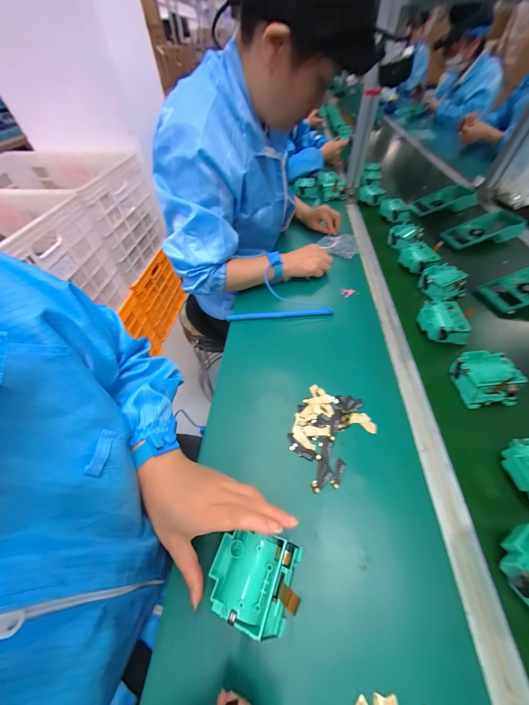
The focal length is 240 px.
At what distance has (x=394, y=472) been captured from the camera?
32.9 cm

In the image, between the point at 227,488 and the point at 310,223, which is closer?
the point at 227,488

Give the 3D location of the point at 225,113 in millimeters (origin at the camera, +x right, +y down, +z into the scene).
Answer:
(-64, -393, 397)

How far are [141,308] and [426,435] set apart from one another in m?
1.261

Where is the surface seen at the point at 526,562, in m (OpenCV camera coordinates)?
(0.254, 0.204, 0.234)

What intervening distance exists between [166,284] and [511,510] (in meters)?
1.564

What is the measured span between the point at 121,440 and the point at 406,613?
33.8 centimetres

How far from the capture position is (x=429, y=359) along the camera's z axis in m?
0.451

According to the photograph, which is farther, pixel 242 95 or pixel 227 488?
pixel 242 95

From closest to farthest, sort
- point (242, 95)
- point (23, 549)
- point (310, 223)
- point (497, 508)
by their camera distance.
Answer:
point (23, 549), point (497, 508), point (242, 95), point (310, 223)

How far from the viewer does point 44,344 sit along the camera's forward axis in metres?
0.187

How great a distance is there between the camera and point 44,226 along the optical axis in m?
0.766

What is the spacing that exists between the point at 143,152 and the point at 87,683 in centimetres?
156.5

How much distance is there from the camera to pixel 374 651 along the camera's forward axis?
0.227 meters

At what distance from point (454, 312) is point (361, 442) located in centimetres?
32.0

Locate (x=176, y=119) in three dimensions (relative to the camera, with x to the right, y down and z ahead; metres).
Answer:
(-0.141, -0.375, 0.387)

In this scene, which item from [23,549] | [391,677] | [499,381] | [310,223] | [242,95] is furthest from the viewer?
[310,223]

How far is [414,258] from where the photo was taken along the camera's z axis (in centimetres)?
56.7

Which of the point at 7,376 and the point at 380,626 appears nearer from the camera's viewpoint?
the point at 7,376

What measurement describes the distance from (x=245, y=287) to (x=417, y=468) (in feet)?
1.468

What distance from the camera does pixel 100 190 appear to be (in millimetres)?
919

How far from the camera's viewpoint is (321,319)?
0.497m

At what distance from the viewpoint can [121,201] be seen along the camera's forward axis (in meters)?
1.003
